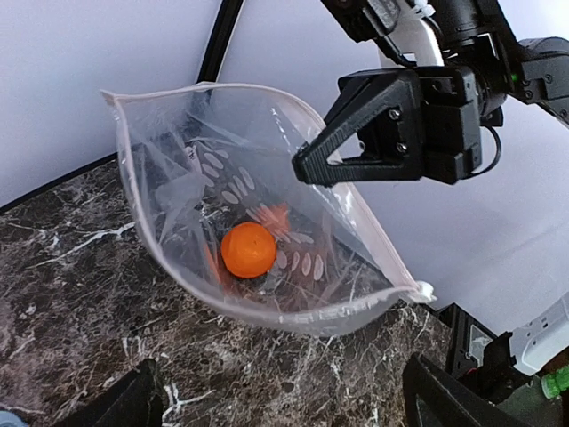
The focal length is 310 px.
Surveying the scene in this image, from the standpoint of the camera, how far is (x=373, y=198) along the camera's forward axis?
0.576m

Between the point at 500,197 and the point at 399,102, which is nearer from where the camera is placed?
the point at 399,102

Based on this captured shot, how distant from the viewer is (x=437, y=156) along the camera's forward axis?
161mm

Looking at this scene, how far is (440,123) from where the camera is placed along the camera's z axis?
154mm

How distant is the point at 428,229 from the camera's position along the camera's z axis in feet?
1.778

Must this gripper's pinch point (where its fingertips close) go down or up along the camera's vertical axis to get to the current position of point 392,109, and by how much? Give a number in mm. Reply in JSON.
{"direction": "up", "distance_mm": 113}

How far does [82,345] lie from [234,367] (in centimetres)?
18.3

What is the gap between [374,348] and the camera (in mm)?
423

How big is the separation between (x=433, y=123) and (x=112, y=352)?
372mm

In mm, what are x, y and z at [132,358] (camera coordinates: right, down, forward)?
(-164, 162, 293)

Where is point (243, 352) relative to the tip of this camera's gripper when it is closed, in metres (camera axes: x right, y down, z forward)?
(-0.044, 0.117, 0.260)

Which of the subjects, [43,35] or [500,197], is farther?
[500,197]

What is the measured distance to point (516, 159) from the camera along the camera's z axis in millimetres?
403

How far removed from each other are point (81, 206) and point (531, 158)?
28.99 inches

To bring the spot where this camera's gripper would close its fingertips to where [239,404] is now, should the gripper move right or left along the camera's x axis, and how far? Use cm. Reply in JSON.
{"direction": "left", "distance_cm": 4.5}

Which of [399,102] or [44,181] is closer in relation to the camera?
[399,102]

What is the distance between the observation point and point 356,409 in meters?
0.340

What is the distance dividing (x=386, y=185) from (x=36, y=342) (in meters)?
0.601

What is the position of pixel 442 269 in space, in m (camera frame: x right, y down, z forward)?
(0.341, 0.112, 0.559)

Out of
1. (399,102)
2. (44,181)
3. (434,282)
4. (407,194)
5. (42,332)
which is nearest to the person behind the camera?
(399,102)

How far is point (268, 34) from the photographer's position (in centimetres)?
52.5

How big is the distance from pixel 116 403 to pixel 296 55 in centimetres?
58.2

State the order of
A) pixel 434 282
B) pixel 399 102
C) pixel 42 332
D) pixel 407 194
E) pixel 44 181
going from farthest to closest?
pixel 434 282
pixel 407 194
pixel 44 181
pixel 42 332
pixel 399 102

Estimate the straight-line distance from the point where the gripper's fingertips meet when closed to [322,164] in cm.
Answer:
10.9

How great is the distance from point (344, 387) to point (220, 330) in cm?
18.4

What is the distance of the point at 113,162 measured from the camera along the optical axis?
494mm

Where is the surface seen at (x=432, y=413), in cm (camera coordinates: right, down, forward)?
(4.7, 6.0, 7.1)
